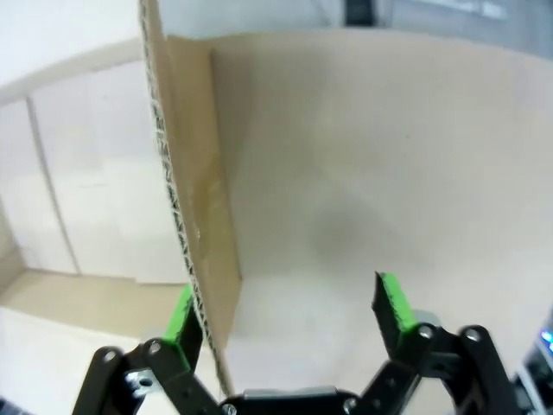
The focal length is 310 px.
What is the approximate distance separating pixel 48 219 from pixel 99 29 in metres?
0.242

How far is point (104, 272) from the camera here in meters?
0.356

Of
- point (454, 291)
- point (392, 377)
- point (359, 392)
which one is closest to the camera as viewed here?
point (392, 377)

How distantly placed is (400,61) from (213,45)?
16.3cm

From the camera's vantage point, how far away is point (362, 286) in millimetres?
329

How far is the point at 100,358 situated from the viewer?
0.090 meters

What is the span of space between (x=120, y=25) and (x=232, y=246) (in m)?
0.245

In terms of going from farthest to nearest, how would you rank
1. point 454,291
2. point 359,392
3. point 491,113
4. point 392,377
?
point 359,392 > point 454,291 > point 491,113 > point 392,377

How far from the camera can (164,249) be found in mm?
322

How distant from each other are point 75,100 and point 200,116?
0.164 metres

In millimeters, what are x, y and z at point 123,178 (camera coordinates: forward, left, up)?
(293, 155, 36)

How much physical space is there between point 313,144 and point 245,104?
69 mm

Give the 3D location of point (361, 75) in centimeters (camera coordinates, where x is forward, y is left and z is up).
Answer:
(24.5, -7.4, 11.8)

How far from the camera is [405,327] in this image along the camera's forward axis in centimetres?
10.2

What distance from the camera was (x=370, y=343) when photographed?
0.364 m

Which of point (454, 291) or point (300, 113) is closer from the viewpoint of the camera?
point (300, 113)

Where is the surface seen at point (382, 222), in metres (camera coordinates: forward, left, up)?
(0.297, -0.105, -0.009)

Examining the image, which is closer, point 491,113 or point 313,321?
point 491,113

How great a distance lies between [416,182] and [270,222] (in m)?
0.146

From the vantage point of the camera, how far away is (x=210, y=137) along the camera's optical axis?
249 mm

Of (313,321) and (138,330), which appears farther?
(313,321)

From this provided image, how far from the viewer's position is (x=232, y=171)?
0.290 metres

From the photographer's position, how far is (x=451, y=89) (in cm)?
24.0
